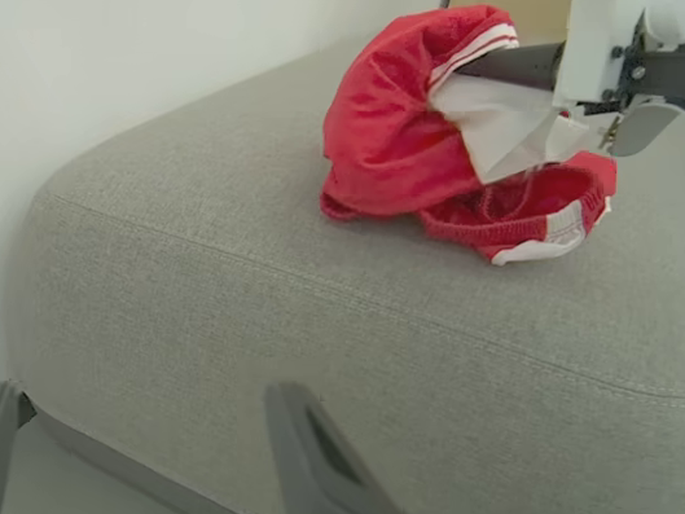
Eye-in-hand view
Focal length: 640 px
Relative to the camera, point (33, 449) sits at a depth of 0.611 meters.
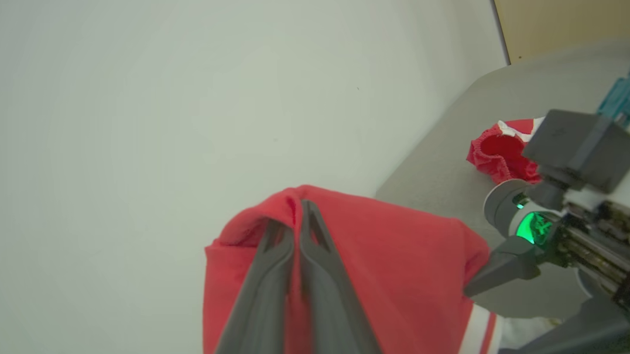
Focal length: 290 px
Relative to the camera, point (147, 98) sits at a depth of 0.450 meters.
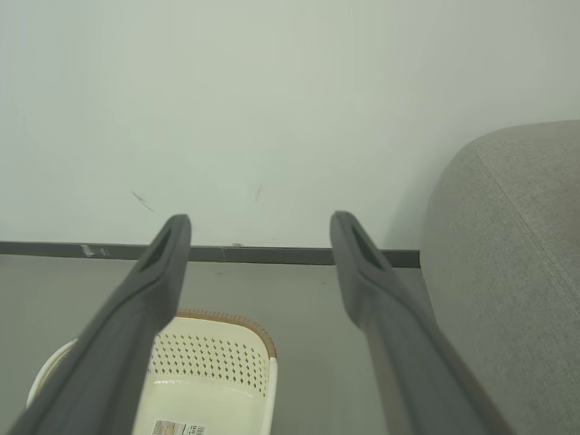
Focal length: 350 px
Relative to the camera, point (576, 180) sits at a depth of 0.341 meters.
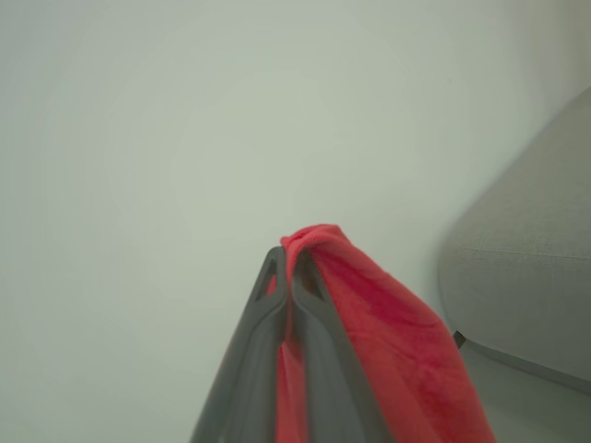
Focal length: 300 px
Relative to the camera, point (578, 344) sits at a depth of 0.423 meters.
